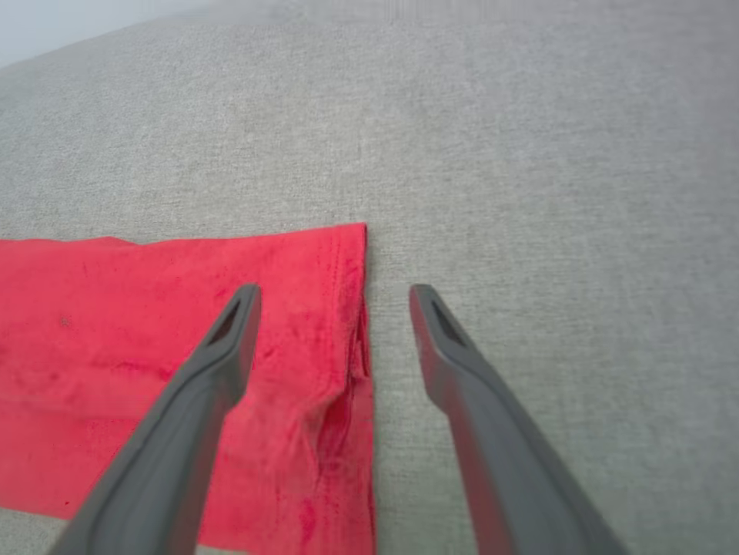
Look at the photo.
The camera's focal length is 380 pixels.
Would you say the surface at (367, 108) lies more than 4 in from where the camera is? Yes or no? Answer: Yes
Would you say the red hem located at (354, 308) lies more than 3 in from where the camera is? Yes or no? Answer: Yes
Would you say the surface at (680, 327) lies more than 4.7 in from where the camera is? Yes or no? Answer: Yes
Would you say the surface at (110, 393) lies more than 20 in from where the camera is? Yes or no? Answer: No
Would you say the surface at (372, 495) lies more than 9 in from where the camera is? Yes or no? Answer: No
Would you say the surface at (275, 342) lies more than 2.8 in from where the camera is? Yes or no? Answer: Yes
